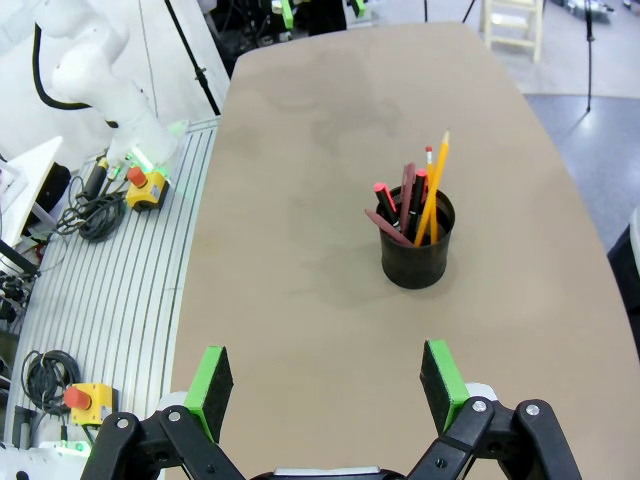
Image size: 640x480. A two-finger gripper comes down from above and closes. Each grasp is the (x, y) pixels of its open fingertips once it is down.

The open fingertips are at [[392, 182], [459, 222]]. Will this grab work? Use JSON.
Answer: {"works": true}

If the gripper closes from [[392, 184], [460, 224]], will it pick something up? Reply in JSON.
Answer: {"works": true}

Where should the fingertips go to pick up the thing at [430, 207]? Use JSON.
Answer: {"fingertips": [[394, 183], [454, 232]]}

